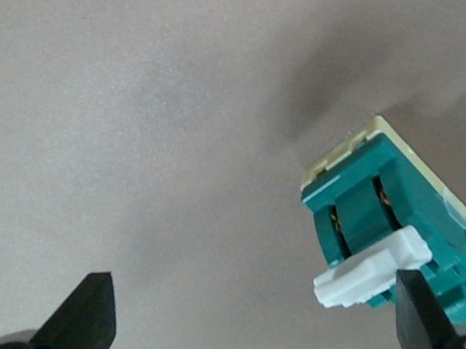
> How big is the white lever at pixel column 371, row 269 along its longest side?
4 centimetres.
